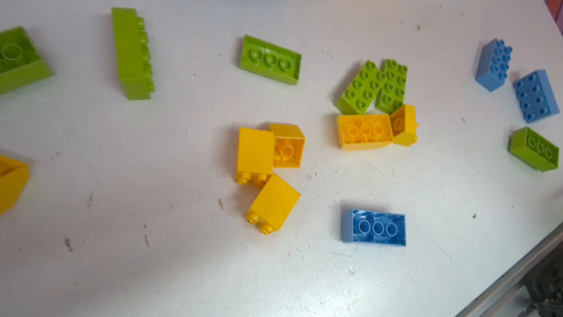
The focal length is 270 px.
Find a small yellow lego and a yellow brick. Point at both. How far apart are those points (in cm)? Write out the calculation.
Small yellow lego: pixel (270, 209), depth: about 23.9 cm
Yellow brick: pixel (365, 131), depth: about 30.4 cm
Difference across the image: about 12.8 cm
Depth difference = 30.4 - 23.9 = 6.5 cm
Distance = sqrt(difference across the image^2 + depth difference^2) = sqrt(12.8^2 + 6.5^2) = 14.4 cm
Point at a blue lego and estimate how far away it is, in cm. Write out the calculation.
Pixel: (378, 227)
Edges: (373, 242), (375, 212)
Apparent size = sqrt((375 - 373)^2 + (242 - 212)^2) = 30 px
True size: about 3.1 cm
Distance = focal length * true size / apparent size = 270 * 3.1 / 30 = 27.9 cm
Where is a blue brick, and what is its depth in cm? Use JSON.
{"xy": [495, 57], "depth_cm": 38.2}
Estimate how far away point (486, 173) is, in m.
0.37
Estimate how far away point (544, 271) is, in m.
0.35
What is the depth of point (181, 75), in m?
0.27
